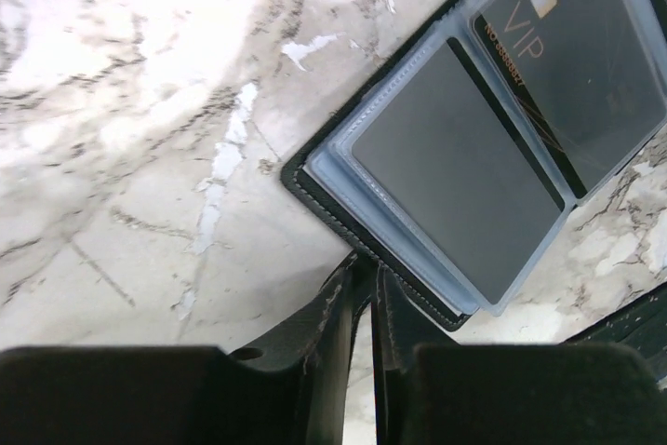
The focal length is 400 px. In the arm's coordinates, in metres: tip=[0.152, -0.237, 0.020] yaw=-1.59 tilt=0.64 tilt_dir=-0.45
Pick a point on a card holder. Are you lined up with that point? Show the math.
Card holder: at (445, 172)
Where the gripper would land if lowered straight down: (357, 266)
Error right in the picture ≈ 0.028 m
Error up in the picture ≈ 0.038 m
Picture right, in the arm's axes = (cos(yaw), sin(yaw)) = (cos(-1.59), sin(-1.59)) = (-0.019, -1.000)
Picture up, in the arm's axes = (-sin(yaw), cos(yaw)) = (1.000, -0.019)
Move = error right · picture right + error up · picture up = 0.028 · (-0.019, -1.000) + 0.038 · (1.000, -0.019) = (0.037, -0.029) m
New position = tip + move = (0.152, -0.237) + (0.037, -0.029) = (0.189, -0.266) m
Length of the move = √(0.037² + (-0.029)²) = 0.047 m
Lined up (within 0.02 m)? 0.047 ≥ 0.02, so no
